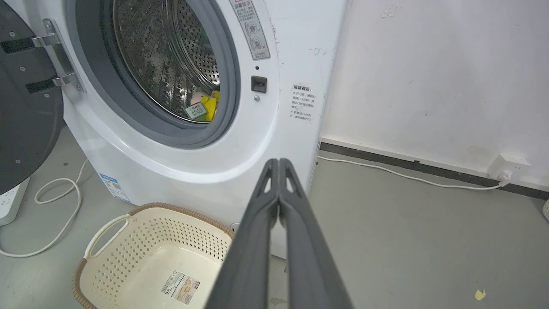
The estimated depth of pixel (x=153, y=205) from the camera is 513 millimeters.
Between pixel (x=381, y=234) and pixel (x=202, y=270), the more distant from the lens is pixel (x=381, y=234).
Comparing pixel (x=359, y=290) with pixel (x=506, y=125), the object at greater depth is pixel (x=506, y=125).
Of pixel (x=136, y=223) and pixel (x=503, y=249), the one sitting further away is pixel (x=503, y=249).
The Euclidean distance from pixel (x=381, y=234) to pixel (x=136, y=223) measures 691 millimeters.
